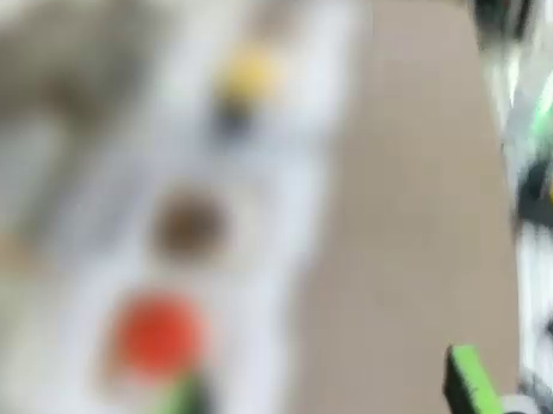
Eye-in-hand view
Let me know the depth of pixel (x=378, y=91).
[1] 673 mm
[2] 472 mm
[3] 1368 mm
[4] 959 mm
[1]
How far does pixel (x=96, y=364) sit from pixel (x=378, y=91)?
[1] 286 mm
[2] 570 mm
[2]
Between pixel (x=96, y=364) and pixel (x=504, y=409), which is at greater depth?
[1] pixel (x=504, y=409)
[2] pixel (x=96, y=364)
[2]
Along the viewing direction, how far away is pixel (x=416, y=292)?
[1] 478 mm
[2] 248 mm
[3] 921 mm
[1]
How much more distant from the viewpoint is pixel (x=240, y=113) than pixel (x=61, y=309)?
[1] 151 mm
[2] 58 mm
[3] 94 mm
[1]
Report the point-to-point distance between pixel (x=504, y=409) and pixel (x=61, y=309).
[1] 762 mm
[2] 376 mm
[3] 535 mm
[3]
